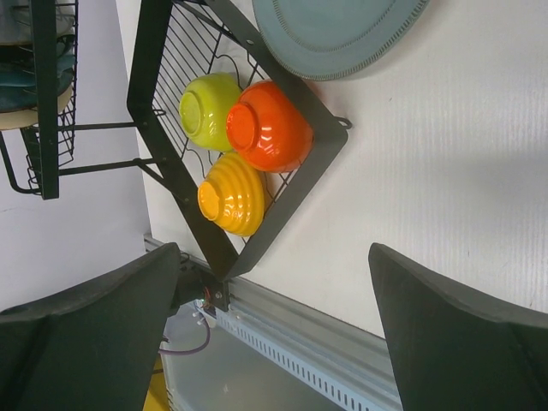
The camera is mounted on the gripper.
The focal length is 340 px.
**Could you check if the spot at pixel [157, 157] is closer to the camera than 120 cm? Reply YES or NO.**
YES.

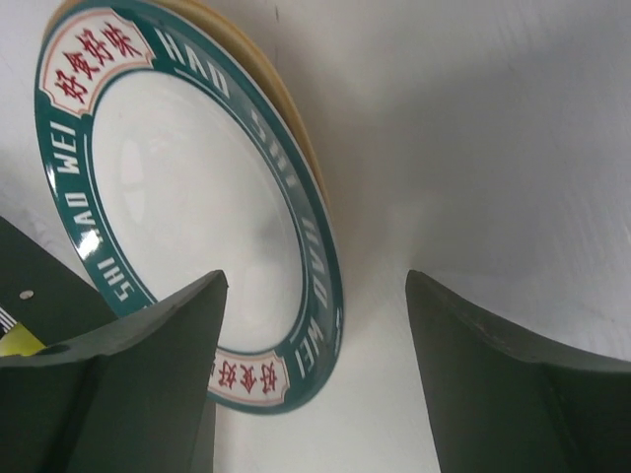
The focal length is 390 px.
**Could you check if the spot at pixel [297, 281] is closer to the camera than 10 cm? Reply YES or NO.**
NO.

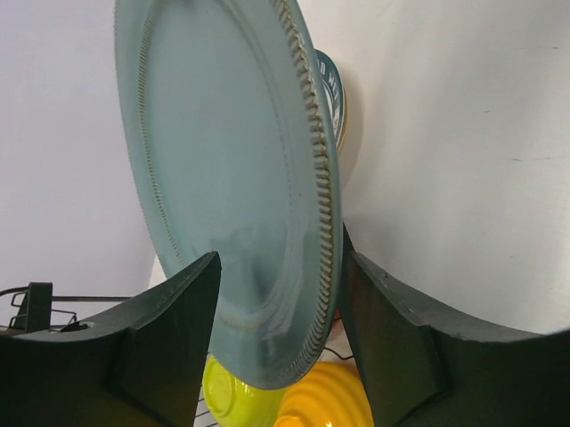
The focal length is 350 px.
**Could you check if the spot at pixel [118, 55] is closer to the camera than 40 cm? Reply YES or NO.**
YES.

